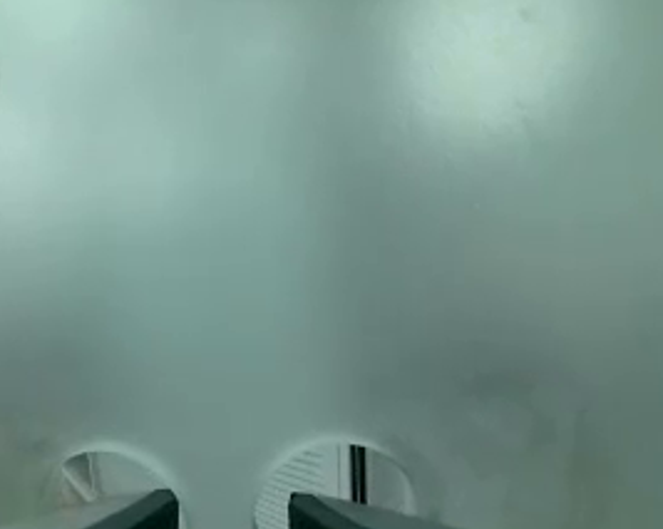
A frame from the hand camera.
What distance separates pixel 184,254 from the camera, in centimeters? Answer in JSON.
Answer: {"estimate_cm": 11.7}
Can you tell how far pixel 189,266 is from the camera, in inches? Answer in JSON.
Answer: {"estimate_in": 4.6}
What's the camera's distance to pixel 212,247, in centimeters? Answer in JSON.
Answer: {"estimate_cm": 12.0}
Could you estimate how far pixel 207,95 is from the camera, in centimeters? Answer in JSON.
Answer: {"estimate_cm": 12.8}
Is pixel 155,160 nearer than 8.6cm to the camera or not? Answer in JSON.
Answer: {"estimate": false}
